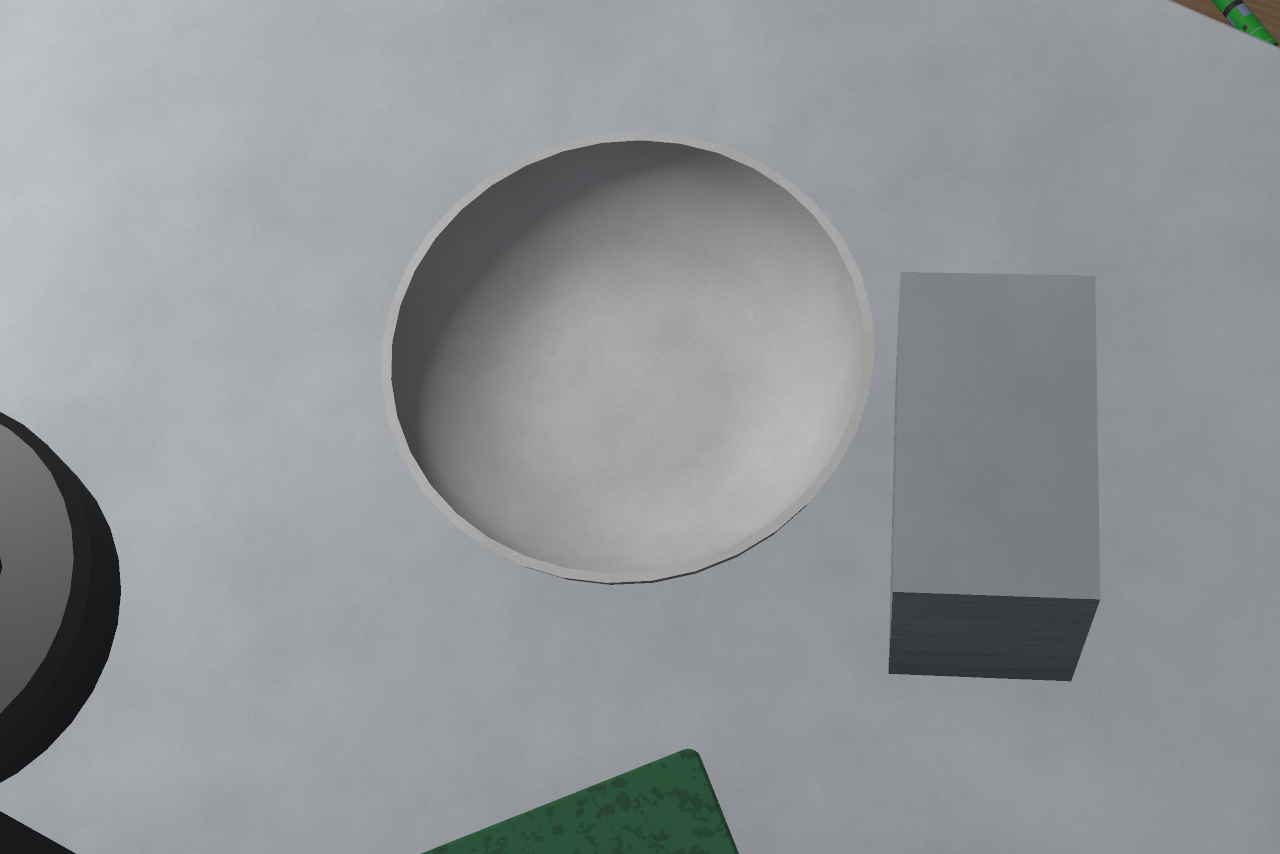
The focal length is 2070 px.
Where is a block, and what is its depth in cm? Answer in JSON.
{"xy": [994, 476], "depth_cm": 54.6}
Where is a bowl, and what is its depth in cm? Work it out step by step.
Pixel: (627, 358)
Opposite edges: (382, 374), (873, 342)
Apparent size = sqrt((873 - 382)^2 + (374 - 342)^2) = 492 px
Real size: about 14.7 cm
Depth = focal length * real size / apparent size = 2070 * 14.7 / 492 = 61.8 cm
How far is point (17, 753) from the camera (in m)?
0.609
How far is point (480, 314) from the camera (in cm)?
65.2
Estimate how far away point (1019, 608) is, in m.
0.542
